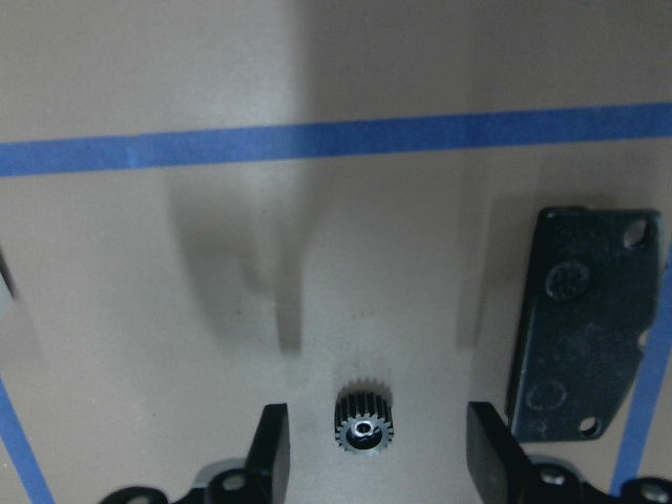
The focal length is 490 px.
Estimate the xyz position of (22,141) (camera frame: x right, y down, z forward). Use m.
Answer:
(-0.092, -0.033, 0.141)

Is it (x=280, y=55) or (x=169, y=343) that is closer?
(x=280, y=55)

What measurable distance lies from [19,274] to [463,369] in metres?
0.155

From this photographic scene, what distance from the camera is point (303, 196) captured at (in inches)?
5.88

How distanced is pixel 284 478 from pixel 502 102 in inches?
4.85

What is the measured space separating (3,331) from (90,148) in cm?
7.7

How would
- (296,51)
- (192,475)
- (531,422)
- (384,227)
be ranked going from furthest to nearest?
(192,475) → (531,422) → (384,227) → (296,51)

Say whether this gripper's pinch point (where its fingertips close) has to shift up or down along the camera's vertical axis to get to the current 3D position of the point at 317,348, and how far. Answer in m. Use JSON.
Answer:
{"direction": "up", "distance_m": 0.024}

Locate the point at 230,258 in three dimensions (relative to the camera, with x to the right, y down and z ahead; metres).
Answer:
(-0.035, 0.002, 0.158)

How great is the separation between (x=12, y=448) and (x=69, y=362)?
53mm

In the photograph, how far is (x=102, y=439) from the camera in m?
0.189

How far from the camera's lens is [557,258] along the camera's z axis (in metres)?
0.149

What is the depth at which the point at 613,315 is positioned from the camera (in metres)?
0.158

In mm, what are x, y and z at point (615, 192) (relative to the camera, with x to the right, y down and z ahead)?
(85, -19, 150)

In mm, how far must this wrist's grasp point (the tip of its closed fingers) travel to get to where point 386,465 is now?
46

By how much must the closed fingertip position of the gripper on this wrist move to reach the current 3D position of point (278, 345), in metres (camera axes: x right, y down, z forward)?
(-0.034, -0.025, 0.012)

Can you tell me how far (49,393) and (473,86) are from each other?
0.180 m

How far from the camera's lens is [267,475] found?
0.377 ft

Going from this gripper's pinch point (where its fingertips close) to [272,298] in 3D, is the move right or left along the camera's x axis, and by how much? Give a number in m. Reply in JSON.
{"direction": "left", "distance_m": 0.035}

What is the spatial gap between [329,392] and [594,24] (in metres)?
0.143

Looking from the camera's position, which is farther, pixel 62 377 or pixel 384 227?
pixel 62 377

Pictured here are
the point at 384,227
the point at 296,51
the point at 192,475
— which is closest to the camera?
the point at 296,51

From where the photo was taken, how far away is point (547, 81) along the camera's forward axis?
13.6 cm

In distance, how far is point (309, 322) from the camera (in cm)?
16.8

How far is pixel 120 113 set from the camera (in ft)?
0.454

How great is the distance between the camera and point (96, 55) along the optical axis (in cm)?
13.2
